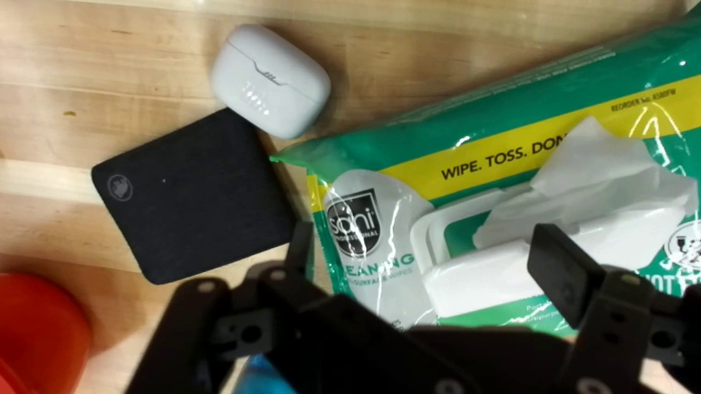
1. Tell me the depth offset from the spot at pixel (304,259) to the table located at (110,54).
[1] 0.7 in [2] 2.5 in [3] 4.7 in [4] 1.3 in
3
2. If I'm looking through this camera, how far away is the white lid located at (482,279)?
[1] 16.0 in [2] 3.4 in [3] 7.4 in
3
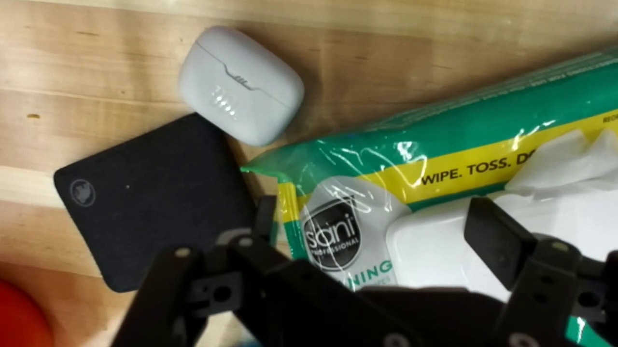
3. If I'm looking through this camera, how far away is the white lid located at (429,241)?
[1] 6.1 in [2] 26.8 in [3] 16.4 in [4] 10.0 in
1
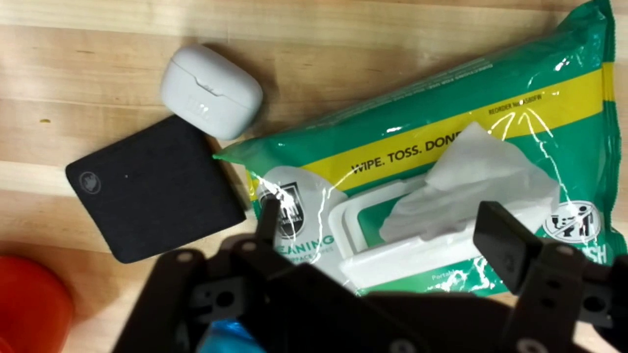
4. If I'm looking through this camera, how far away is the pale earbud case located at (211,90)?
[1] 8.8 in [2] 4.9 in [3] 1.5 in [4] 2.7 in
1
